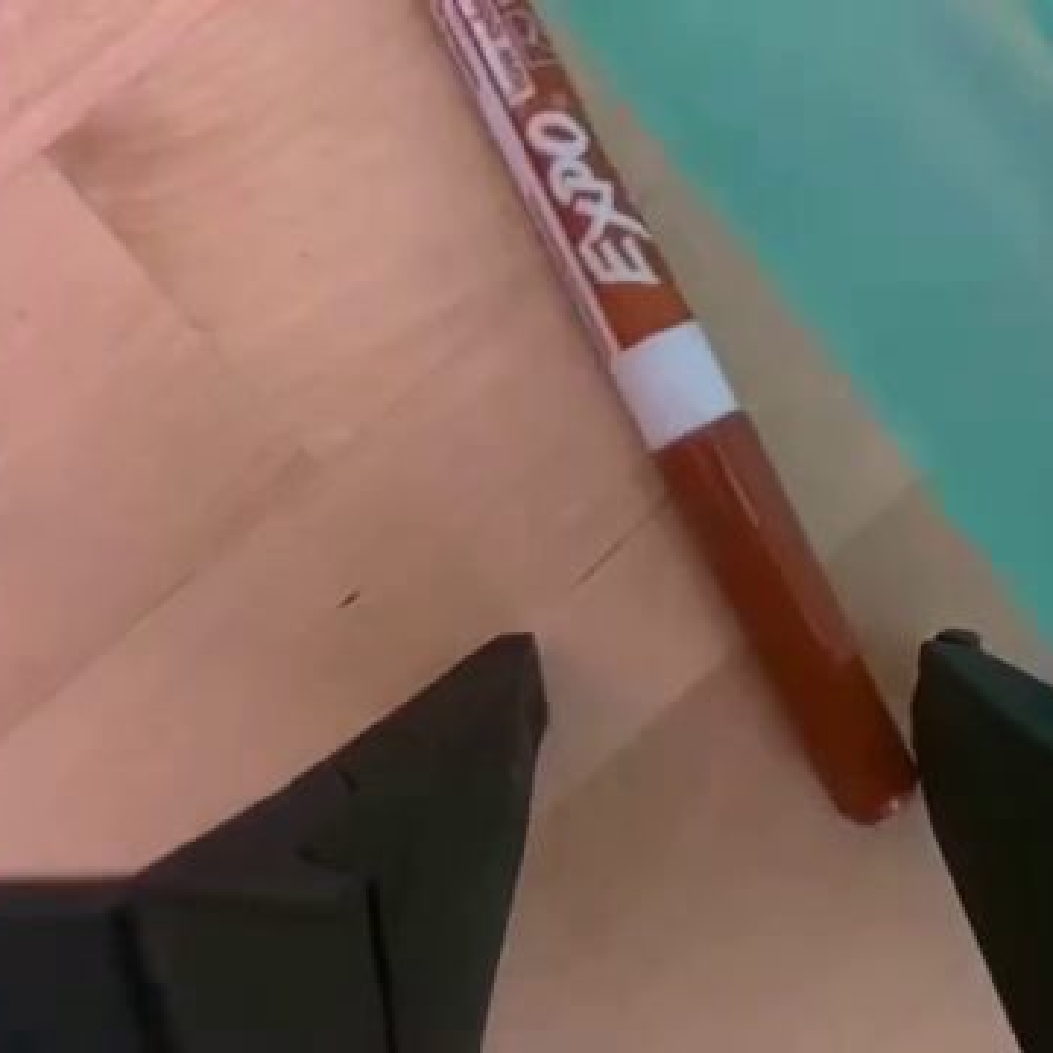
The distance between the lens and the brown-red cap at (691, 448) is 10 centimetres.
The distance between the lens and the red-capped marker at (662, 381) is 10 centimetres.
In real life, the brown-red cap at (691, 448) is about 5 centimetres long.
